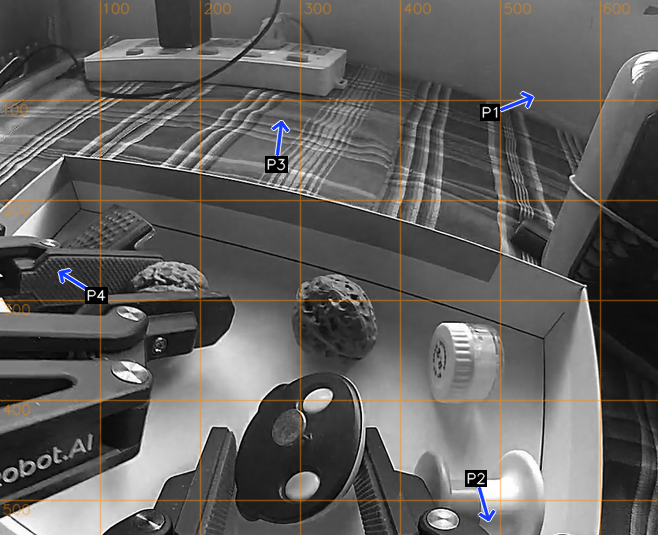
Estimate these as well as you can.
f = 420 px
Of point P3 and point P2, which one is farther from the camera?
Point P3.

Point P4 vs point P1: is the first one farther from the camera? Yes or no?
No.

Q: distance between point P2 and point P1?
Around 0.409 metres.

